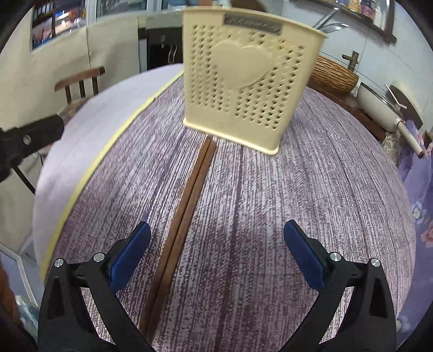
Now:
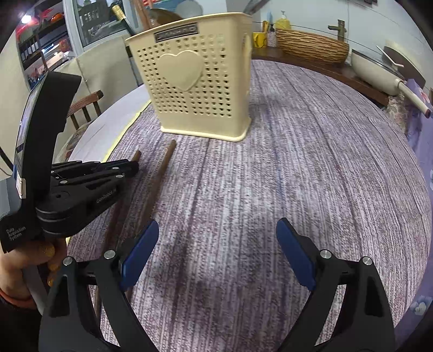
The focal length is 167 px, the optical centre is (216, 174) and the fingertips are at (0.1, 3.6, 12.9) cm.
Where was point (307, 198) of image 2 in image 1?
[334, 222]
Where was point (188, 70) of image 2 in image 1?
[250, 68]
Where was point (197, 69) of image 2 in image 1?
[261, 71]
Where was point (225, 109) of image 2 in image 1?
[273, 120]
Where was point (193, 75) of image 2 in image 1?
[253, 75]
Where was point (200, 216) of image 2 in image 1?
[243, 234]
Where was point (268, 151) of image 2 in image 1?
[300, 171]
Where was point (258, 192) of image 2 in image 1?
[297, 213]
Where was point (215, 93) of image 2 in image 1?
[269, 101]
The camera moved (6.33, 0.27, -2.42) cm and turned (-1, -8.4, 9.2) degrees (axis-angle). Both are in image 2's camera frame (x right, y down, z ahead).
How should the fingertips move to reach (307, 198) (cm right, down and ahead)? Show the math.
Same point in image 1: (334, 222)
Lens distortion: too large to triangulate
Depth by eye ≈ 14.6 cm
Right of the camera ≈ 8.9 cm
Down from the camera ≈ 2.4 cm
From the fingertips = (right, down, depth) − fingertips = (8.9, 2.4, 14.6) − (0.1, 3.6, 12.9) = (8.8, -1.2, 1.7) cm
If I closed now, would that point be between the fingertips? no
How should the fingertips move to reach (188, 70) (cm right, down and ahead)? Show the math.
Same point in image 1: (250, 68)
Lens distortion: too large to triangulate
Depth by eye ≈ 14.8 cm
Right of the camera ≈ -3.0 cm
Down from the camera ≈ -10.9 cm
From the fingertips = (right, down, depth) − fingertips = (-3.0, -10.9, 14.8) − (0.1, 3.6, 12.9) = (-3.1, -14.5, 1.9) cm
If I closed now, would that point be between the fingertips? no
